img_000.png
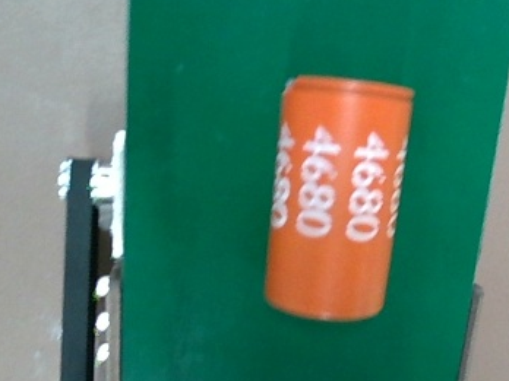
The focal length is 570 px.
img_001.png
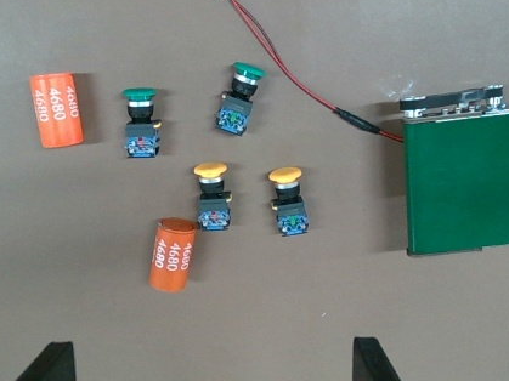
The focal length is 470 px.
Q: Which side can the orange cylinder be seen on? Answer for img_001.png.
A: left
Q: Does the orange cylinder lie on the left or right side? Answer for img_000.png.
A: right
